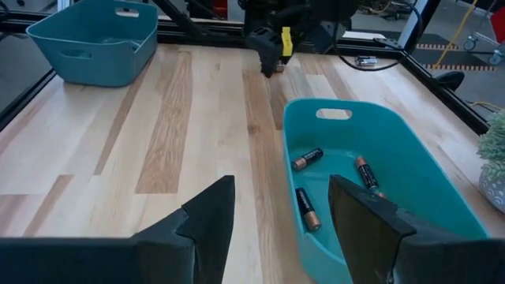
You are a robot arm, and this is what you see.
Operator: What's the z-distance of the small potted plant at [491, 140] from the camera? [inches] Round it. Digits only.
Robot: 12
Operator: To grab the small potted plant at [491, 140], do I steer left or right?
Robot: right
